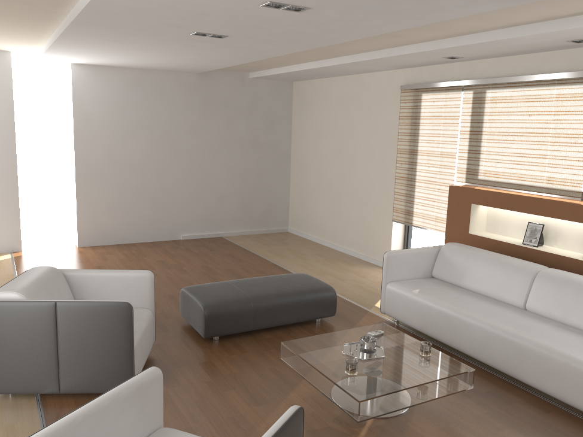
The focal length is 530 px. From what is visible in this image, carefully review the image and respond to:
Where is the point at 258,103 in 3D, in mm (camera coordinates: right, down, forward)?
(-531, -1843, 8505)

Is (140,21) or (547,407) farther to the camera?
(140,21)

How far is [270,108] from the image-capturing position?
8631 millimetres

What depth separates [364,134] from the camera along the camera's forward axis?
7163 mm

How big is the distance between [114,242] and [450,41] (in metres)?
5.37

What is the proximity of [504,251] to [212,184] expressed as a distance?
4676 millimetres

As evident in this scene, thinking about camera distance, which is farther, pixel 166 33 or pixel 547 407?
pixel 166 33

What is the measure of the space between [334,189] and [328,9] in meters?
4.56

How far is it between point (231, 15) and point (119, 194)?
4.59 metres

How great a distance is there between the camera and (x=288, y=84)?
8712 mm

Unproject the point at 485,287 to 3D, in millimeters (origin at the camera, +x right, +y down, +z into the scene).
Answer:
(1686, 602, 4605)

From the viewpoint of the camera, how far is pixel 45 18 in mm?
4508

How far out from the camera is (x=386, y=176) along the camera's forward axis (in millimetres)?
6816

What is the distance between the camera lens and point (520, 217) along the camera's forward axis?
5277mm

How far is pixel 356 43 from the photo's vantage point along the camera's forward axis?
206 inches

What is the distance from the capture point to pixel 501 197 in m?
5.16

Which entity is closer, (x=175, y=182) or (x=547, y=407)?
(x=547, y=407)

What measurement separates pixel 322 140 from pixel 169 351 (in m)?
4.73

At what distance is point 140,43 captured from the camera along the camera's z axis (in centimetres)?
518

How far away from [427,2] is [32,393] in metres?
3.41

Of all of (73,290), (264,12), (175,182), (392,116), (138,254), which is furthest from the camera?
(175,182)

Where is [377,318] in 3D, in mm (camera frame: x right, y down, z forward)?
(815, 952, 5026)

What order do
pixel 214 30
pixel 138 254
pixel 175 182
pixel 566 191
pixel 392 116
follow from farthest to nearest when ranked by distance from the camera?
pixel 175 182 → pixel 138 254 → pixel 392 116 → pixel 566 191 → pixel 214 30
